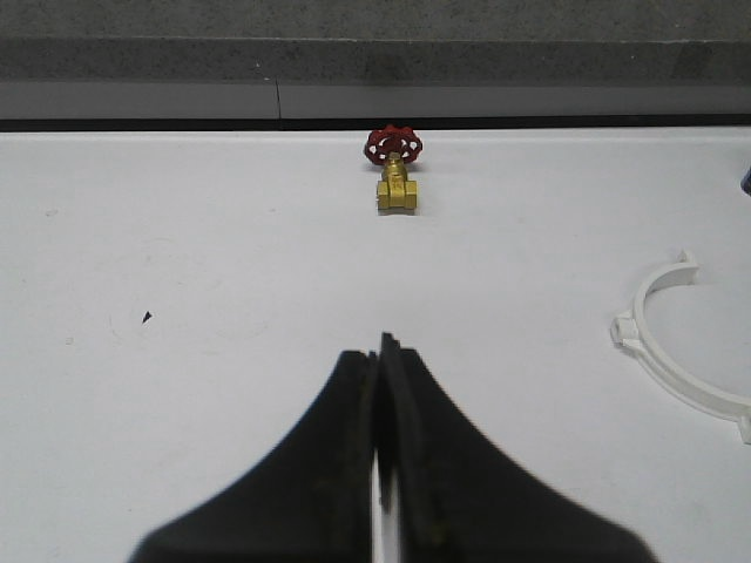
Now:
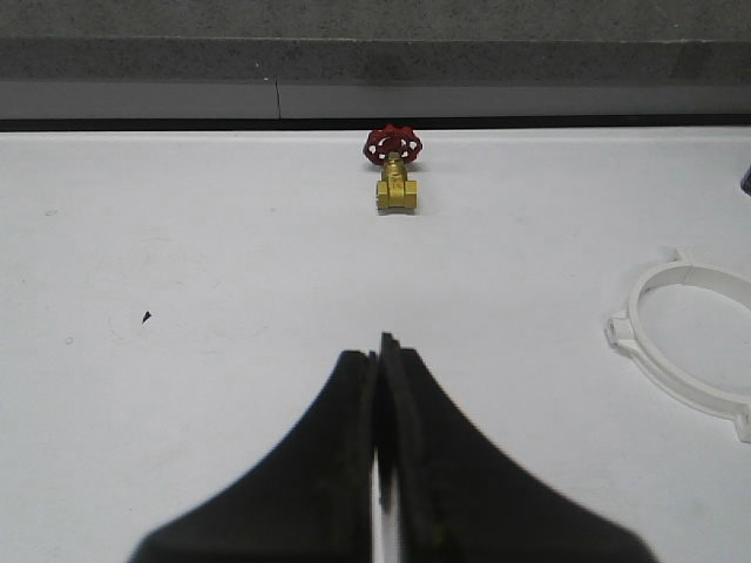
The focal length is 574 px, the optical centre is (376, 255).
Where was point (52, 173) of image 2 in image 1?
[51, 173]
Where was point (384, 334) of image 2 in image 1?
[384, 334]
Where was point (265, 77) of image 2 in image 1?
[266, 78]
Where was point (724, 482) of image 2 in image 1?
[727, 483]
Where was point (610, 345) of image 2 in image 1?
[615, 345]
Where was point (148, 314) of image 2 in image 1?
[148, 315]
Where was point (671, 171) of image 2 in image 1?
[673, 172]
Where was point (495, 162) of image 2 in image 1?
[496, 162]
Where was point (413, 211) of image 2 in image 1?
[414, 211]
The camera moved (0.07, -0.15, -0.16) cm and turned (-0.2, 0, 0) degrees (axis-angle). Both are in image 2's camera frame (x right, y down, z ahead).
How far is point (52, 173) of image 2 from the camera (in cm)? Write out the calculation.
Same point in image 1: (51, 173)
Lens distortion: small
Without the rotation = (51, 173) rotated by (0.2, 0, 0) degrees = (51, 171)
Disparity in y = 171 - 173 = -2 px, too small to triangulate
Depth ≈ 52.5 cm
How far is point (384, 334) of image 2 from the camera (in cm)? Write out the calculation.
Same point in image 1: (384, 334)
Lens distortion: small
Without the rotation = (384, 334) rotated by (0.2, 0, 0) degrees = (384, 332)
Disparity in y = 332 - 334 = -2 px, too small to triangulate
Depth ≈ 40.8 cm
